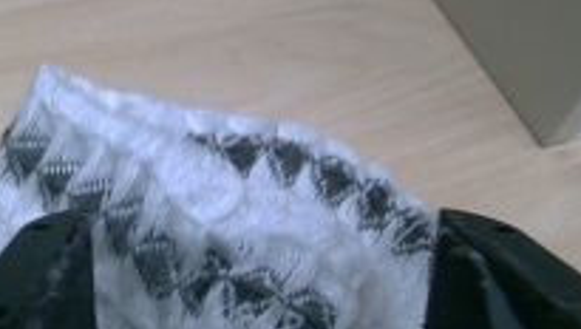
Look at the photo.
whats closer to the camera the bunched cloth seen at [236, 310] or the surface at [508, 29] the bunched cloth seen at [236, 310]
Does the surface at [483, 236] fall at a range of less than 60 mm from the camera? no
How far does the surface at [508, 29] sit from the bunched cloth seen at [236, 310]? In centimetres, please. around 12.3 cm
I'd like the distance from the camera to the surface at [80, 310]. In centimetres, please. around 8.3 cm
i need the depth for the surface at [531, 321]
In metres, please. around 0.079 m
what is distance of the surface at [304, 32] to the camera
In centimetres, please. around 19.9 cm
